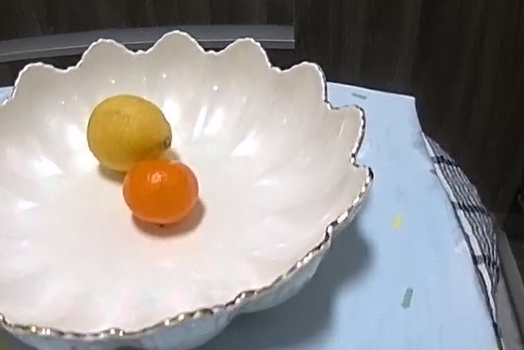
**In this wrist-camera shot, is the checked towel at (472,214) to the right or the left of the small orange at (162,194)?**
Right.

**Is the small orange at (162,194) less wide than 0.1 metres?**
Yes.

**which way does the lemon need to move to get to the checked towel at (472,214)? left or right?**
Right.

